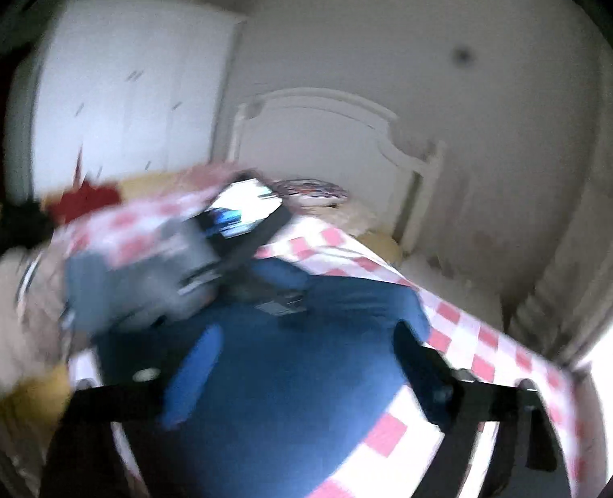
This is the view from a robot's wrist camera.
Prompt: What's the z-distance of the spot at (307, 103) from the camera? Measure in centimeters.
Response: 138.7 cm

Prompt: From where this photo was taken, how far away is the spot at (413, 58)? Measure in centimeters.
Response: 95.6 cm

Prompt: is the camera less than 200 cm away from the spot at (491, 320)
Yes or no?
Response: yes

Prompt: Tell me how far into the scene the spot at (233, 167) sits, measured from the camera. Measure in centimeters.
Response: 178.4 cm

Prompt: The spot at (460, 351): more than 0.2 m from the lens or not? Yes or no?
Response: yes

